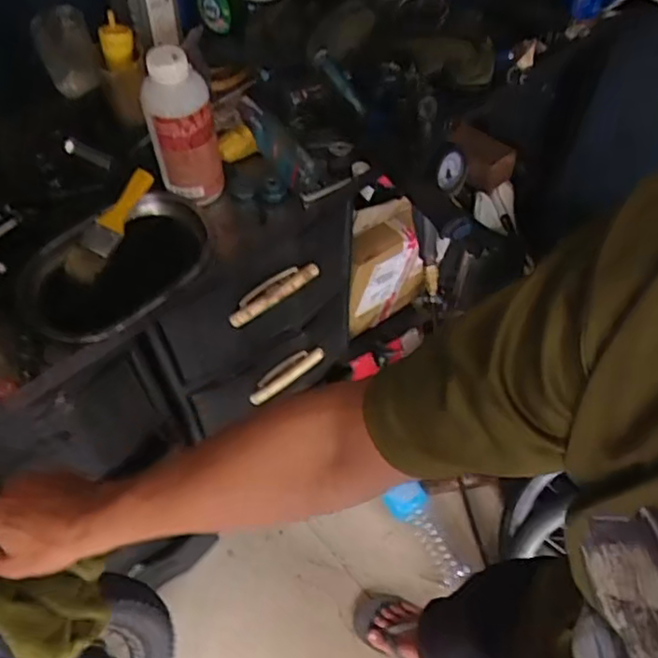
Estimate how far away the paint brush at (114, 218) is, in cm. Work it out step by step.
Edge pixels: (152, 174), (70, 276)
Actual size across the view ~ 15.1 cm
Size in the image = sqrt((152 - 70)**2 + (276 - 174)**2) = 131 px
Focal length ~ 630 px
Depth = focal length * actual size / size in the image = 630 * 15.1 / 131 = 72.6 cm
